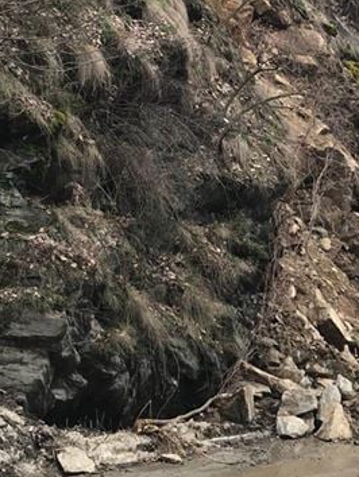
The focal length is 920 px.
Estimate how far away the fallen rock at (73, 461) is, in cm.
835.9
